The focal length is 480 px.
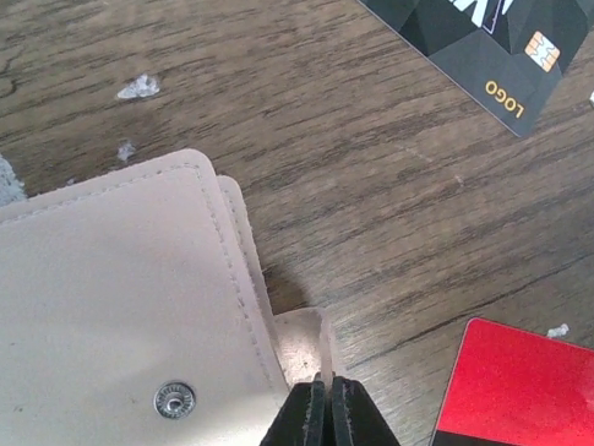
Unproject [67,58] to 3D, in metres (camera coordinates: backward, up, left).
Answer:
(-0.121, 0.040, 0.056)

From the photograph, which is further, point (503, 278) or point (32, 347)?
point (503, 278)

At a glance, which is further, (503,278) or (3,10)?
(503,278)

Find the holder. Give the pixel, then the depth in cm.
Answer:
[75, 341], 10.2 cm

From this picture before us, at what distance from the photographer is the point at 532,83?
0.483 ft

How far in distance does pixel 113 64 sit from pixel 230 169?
3.9 centimetres

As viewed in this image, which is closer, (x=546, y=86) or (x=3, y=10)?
(x=3, y=10)

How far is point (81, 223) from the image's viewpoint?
0.333 feet

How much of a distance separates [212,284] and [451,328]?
0.263 feet

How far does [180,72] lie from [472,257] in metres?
0.100

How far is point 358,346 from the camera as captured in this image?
0.459 feet

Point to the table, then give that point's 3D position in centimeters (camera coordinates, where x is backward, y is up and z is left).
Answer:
(357, 181), at (-13.8, 1.2, -1.7)

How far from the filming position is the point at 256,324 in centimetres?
10.7

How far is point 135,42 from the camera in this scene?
0.124 m

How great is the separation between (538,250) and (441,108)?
0.056 meters

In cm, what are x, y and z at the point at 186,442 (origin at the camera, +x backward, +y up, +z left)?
(-10.7, -4.9, 2.4)

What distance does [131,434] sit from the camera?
0.344 ft

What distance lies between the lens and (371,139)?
0.452 ft

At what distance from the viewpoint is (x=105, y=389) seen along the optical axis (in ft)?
0.338
